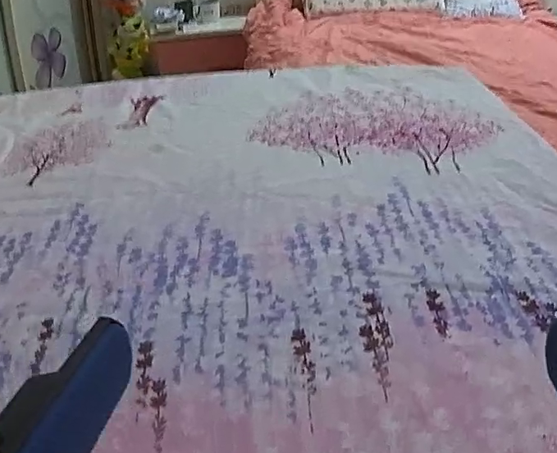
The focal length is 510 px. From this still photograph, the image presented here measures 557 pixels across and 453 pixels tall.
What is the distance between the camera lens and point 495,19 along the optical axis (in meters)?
2.013

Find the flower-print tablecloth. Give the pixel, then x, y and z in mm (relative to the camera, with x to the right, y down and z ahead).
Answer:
(180, 241), at (-69, 11, 352)

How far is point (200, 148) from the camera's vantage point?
1.553 feet

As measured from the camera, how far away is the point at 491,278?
0.977 feet

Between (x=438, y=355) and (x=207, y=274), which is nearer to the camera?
(x=438, y=355)

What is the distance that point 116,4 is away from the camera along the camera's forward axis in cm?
216.0

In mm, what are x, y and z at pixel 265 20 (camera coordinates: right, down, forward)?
(-68, -844, 1971)

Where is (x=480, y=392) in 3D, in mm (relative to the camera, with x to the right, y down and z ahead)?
(99, 85, 230)

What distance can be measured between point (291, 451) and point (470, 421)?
0.086 m

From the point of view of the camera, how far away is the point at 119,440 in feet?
0.723

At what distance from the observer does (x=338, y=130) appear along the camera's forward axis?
493mm

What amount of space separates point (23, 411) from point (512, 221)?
1.143 ft

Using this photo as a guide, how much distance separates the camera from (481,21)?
6.559 feet

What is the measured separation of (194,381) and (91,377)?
162 millimetres

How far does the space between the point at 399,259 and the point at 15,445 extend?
0.924ft

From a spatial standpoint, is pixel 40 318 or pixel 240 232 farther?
pixel 240 232

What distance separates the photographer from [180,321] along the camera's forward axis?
28.7 centimetres

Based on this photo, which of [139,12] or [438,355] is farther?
[139,12]
